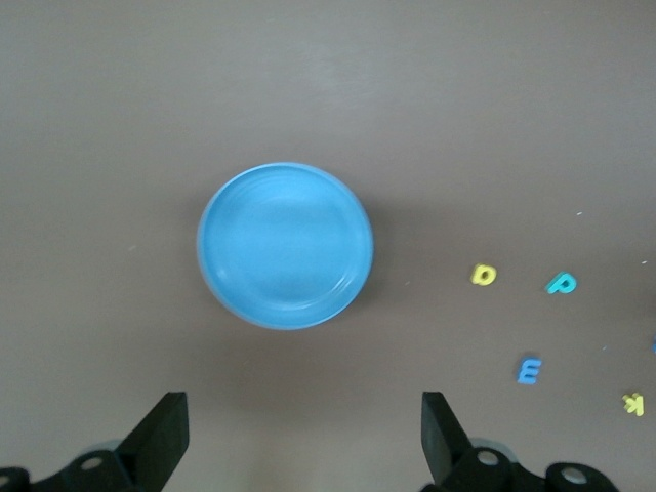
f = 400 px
Figure out if the end effector must move up or down in its own image frame to point at the blue plate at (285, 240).
up
Operator question: is the blue plate to the gripper's left in this view? (yes/no)
Yes.
Looking down the gripper's axis, how far ahead of the tips is the blue plate in cm? No need to be exact. Digits only.
31
